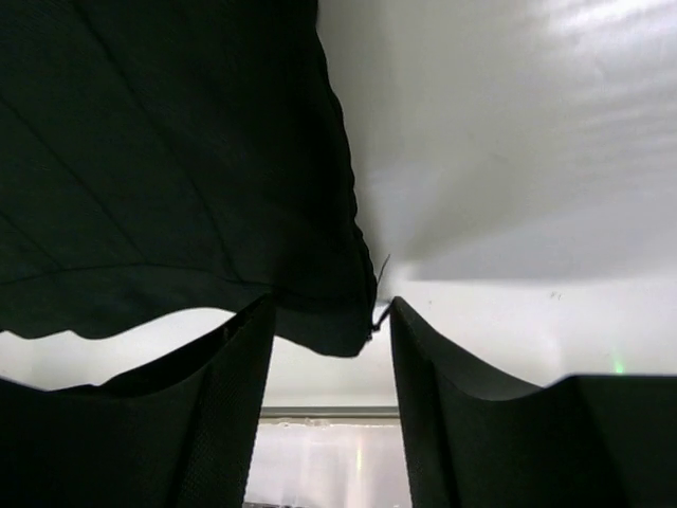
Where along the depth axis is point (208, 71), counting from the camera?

97 mm.

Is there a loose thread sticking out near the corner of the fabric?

Yes, a loose thread sticks out near the corner of the fabric.

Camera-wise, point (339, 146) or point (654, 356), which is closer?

Point (339, 146).

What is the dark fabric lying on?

The dark fabric is lying on a pale, smooth surface.

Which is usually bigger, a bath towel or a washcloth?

A bath towel is usually bigger than a washcloth.

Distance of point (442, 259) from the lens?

148 mm.

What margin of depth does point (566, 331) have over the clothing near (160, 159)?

53 mm.

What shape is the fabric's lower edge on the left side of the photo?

Wavy

